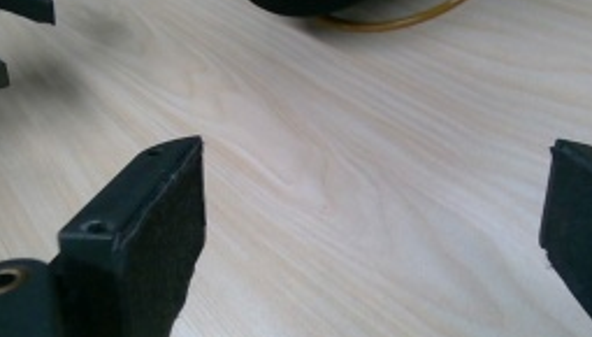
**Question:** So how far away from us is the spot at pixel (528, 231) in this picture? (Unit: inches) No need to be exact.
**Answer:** Around 9 in

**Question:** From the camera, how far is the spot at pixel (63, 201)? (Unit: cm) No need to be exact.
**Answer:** Around 34 cm

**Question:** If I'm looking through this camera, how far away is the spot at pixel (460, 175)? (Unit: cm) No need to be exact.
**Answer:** Around 25 cm

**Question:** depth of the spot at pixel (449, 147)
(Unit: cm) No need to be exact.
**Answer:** Around 25 cm

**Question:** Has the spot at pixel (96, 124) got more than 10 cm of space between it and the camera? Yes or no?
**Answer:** Yes

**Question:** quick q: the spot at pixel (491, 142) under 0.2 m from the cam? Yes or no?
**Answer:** No

